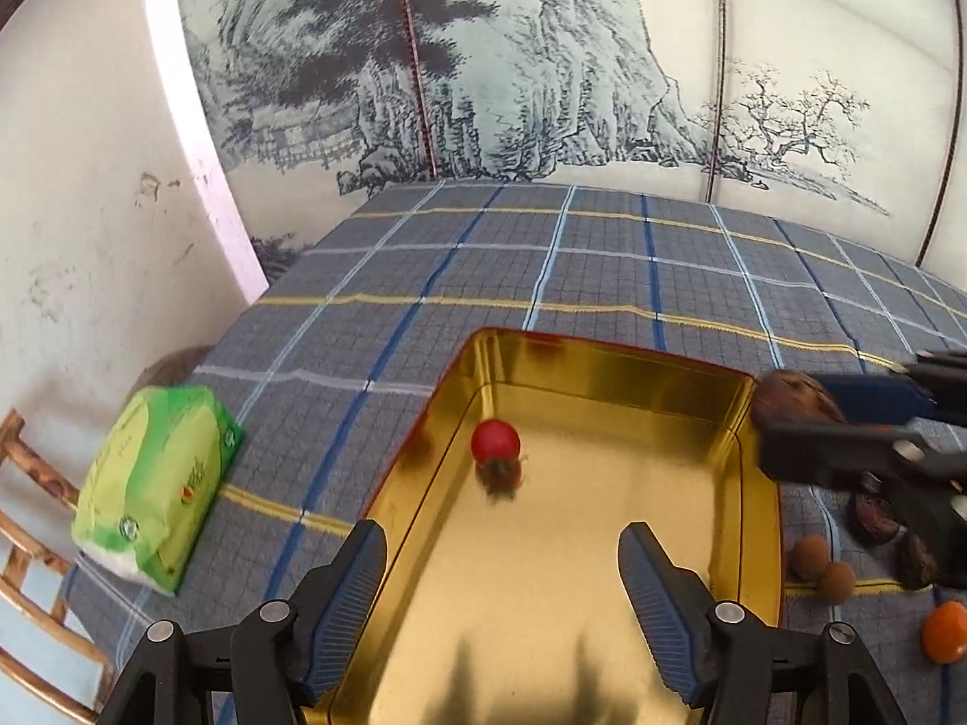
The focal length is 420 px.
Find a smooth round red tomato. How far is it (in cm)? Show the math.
Pixel: (496, 439)
Endpoints: (470, 445), (518, 436)
Span in the image = √((518 - 470)² + (445 - 436)²) = 49 px
Real span ≈ 2.6 cm
Distance = focal length · real span / span in the image = 420 · 2.6 / 49 = 22.3 cm
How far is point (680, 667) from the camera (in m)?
0.07
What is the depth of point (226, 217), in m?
0.76
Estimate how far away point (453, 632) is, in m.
0.18
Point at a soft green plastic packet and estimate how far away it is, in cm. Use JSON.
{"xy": [154, 476], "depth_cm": 18.7}
